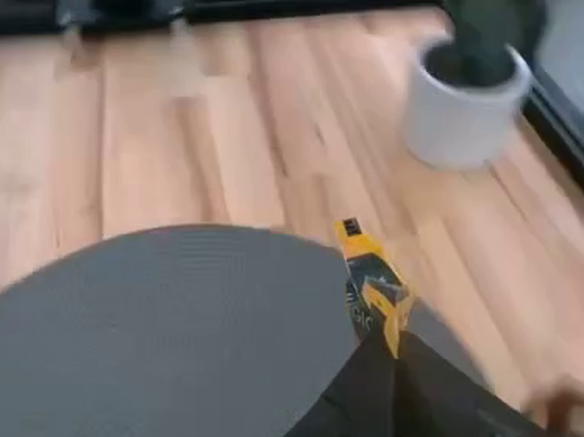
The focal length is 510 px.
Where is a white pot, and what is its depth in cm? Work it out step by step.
Position in the image: (458, 125)
Opposite edges: (408, 96), (517, 114)
Apparent size = √((517 - 408)² + (114 - 96)²) = 110 px
Physical size ≈ 8.8 cm
Depth = focal length · physical size / apparent size = 510 · 8.8 / 110 = 40.8 cm
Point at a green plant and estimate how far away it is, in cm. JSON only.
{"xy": [478, 67], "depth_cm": 37.4}
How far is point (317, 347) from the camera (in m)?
0.327
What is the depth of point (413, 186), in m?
0.423
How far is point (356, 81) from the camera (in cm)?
50.5
